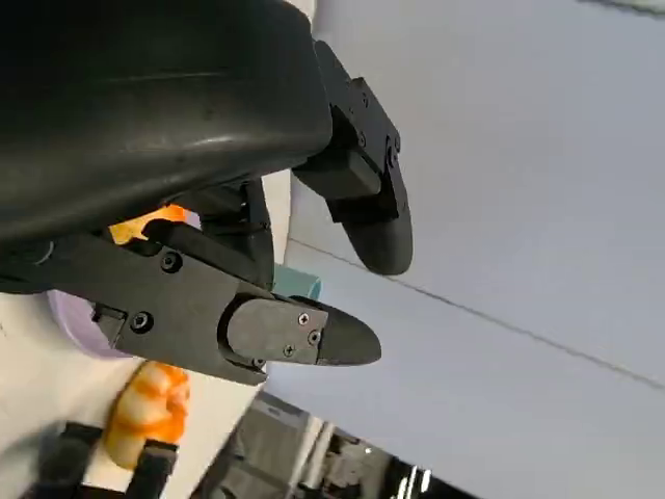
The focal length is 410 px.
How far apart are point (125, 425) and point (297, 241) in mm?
353

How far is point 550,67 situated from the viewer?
0.41 meters

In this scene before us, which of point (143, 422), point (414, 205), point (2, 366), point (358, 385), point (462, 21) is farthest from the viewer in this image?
point (358, 385)

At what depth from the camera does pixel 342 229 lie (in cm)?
59.4

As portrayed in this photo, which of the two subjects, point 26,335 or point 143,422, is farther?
point 143,422

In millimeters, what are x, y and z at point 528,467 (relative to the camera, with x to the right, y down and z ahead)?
(305, 348, 649)

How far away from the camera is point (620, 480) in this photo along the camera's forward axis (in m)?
0.60

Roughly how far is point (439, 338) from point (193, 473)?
0.42m

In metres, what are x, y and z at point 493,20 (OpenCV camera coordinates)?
(0.160, -0.239, 0.418)

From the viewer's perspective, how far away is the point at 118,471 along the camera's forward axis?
1.284 ft

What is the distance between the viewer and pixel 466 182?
0.50 metres

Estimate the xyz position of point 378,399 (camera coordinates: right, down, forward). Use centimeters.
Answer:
(7.0, 25.7, 70.4)

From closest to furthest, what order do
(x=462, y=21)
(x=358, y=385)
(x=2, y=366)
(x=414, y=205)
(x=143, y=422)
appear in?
(x=2, y=366) → (x=143, y=422) → (x=462, y=21) → (x=414, y=205) → (x=358, y=385)

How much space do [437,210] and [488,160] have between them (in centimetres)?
8.7

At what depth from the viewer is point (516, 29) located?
1.352 feet

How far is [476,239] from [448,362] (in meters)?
0.21

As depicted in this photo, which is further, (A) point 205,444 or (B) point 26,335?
(A) point 205,444

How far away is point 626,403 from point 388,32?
565 mm

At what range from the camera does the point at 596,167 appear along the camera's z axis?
0.43 metres

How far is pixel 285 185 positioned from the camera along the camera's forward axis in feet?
1.90

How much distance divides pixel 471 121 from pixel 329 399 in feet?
1.76

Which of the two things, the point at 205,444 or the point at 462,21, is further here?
the point at 205,444

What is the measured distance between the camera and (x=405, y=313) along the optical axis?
61.1 cm
